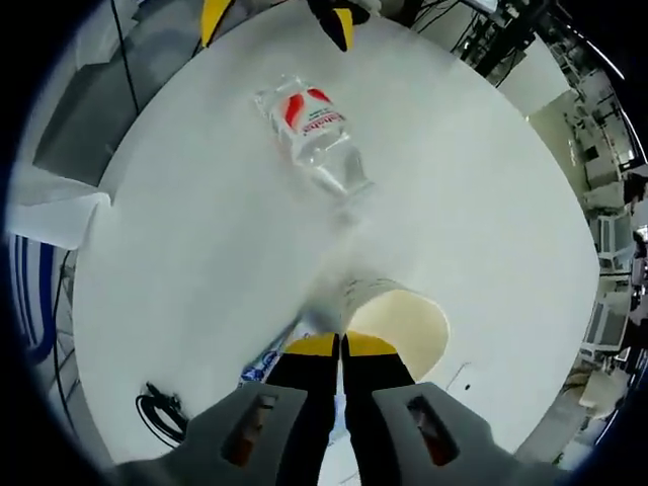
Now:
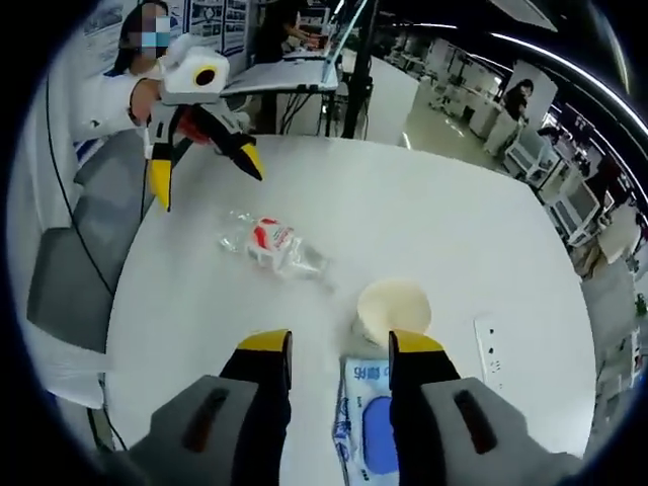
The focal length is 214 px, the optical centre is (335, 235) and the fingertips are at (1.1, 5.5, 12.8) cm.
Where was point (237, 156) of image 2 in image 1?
[325, 17]
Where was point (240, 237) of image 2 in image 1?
[272, 99]
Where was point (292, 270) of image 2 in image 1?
[312, 170]
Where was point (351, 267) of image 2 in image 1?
[386, 210]
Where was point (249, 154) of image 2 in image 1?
[342, 19]
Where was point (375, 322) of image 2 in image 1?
[363, 319]
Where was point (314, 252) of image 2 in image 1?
[357, 165]
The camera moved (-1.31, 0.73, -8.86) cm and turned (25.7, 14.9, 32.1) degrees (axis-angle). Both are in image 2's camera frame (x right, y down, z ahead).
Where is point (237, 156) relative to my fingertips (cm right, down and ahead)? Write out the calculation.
Match in image 1: (325, 17)
Lens distortion: too large to triangulate
Estimated depth ≈ 23.7 cm
Right of the camera ≈ -12.5 cm
Down from the camera ≈ -10.0 cm
Offset = (right, down, depth) - fingertips = (-12.5, -10.0, 23.7) - (1.1, 5.5, 12.8) = (-13.6, -15.5, 10.9) cm
Between the fingers? no
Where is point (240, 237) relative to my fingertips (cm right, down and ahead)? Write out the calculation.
Match in image 1: (272, 99)
Lens distortion: too large to triangulate
Estimated depth ≈ 24.4 cm
Right of the camera ≈ -11.7 cm
Down from the camera ≈ 0.3 cm
Offset = (right, down, depth) - fingertips = (-11.7, 0.3, 24.4) - (1.1, 5.5, 12.8) = (-12.8, -5.2, 11.6) cm
Between the fingers? no
